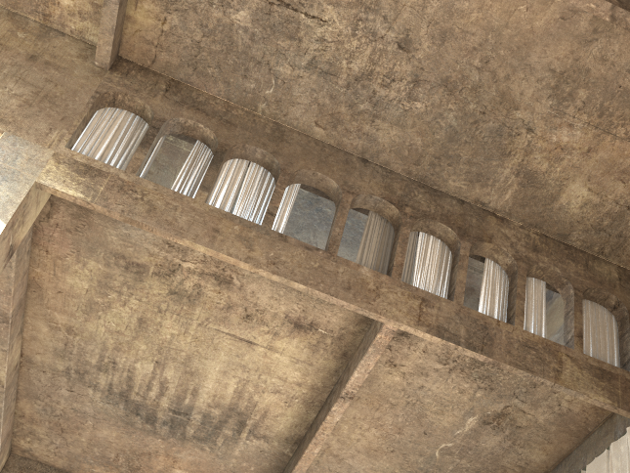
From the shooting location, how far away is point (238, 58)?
11753 mm

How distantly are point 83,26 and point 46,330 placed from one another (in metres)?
4.29

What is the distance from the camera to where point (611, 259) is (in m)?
12.6

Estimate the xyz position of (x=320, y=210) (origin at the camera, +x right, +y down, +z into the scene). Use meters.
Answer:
(0.11, -0.45, 15.85)

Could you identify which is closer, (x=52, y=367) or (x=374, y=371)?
(x=374, y=371)

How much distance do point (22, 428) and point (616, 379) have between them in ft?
32.3

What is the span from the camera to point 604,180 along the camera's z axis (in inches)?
464

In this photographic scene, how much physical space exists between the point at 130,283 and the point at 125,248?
2.11ft

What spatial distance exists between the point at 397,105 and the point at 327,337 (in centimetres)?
322

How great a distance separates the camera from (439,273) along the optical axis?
1175cm

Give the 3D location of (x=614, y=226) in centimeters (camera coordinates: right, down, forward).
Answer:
(426, -14, 1223)

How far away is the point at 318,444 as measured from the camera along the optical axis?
12396 millimetres

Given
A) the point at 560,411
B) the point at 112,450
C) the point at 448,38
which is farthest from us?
the point at 112,450

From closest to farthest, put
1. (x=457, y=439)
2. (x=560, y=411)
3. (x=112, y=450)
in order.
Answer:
(x=560, y=411), (x=457, y=439), (x=112, y=450)

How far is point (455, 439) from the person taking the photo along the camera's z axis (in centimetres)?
1257

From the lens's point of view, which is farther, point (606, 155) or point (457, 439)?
point (457, 439)

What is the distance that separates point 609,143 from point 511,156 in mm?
1281

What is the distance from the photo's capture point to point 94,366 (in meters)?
13.1

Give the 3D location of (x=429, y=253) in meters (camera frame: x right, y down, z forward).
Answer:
(1.58, 0.24, 11.94)

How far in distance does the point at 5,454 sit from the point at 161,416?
336cm

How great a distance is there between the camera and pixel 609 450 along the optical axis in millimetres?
10863

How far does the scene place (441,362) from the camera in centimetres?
1152

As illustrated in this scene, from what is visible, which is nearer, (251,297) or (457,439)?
(251,297)
